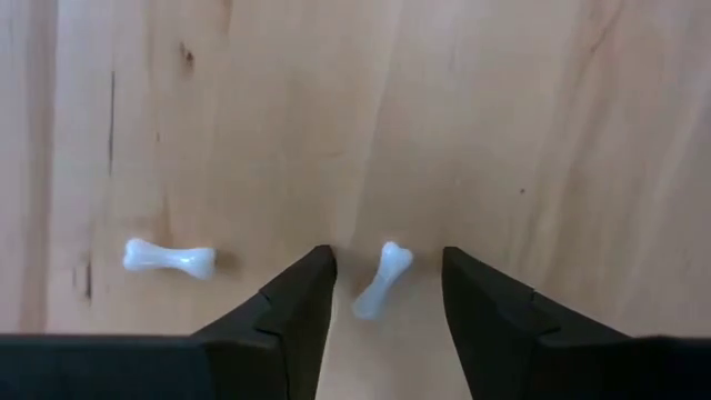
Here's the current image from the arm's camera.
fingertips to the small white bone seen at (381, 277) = 1.3 centimetres
